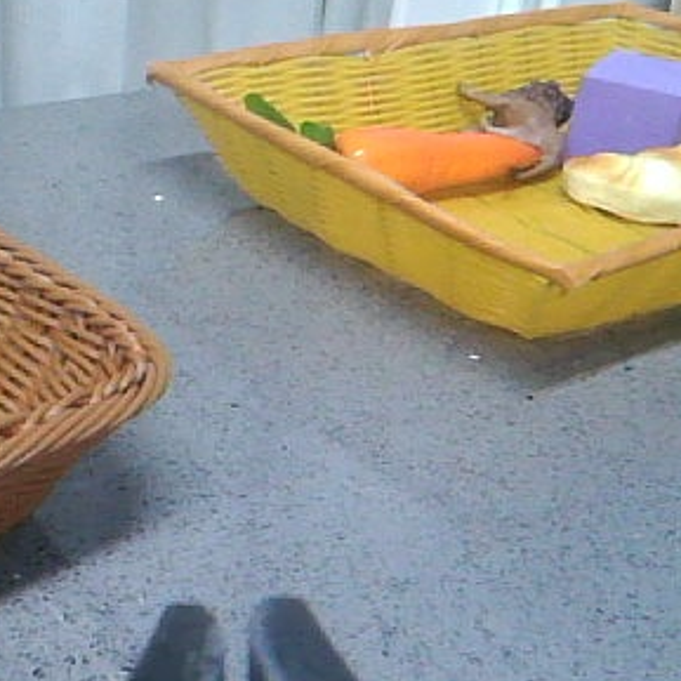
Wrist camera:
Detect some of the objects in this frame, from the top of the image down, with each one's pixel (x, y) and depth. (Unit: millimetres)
- brown toy: [536, 111]; 705 mm
- orange toy carrot: [422, 161]; 610 mm

